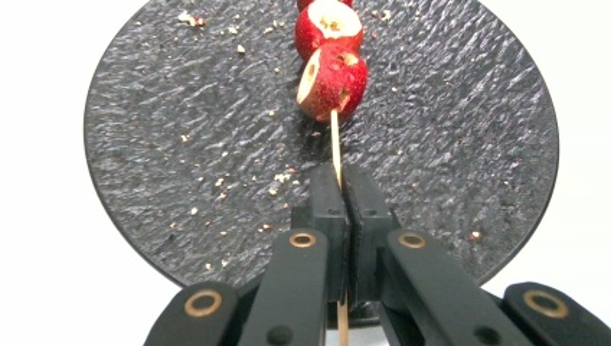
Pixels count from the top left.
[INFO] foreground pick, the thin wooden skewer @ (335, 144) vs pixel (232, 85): the thin wooden skewer @ (335, 144)
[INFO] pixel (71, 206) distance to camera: 5.3 in
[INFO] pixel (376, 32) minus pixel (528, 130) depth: 1.5 in
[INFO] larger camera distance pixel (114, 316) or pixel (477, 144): pixel (477, 144)
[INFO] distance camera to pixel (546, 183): 4.8 in
